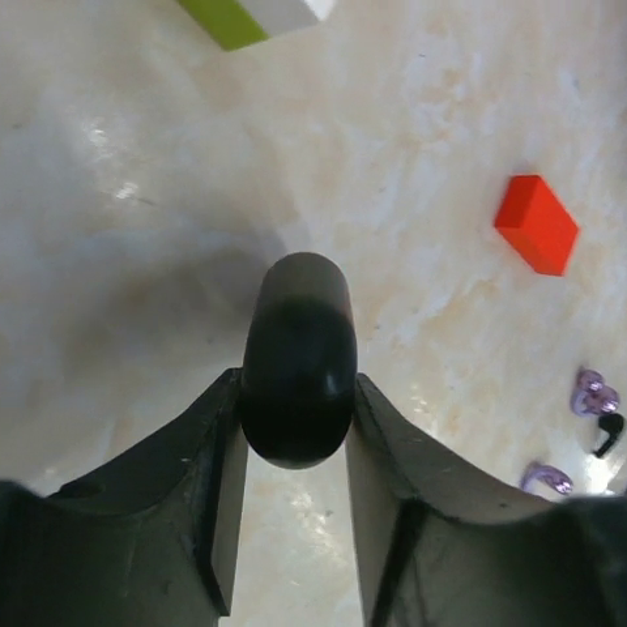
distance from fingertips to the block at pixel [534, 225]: 6.0 inches
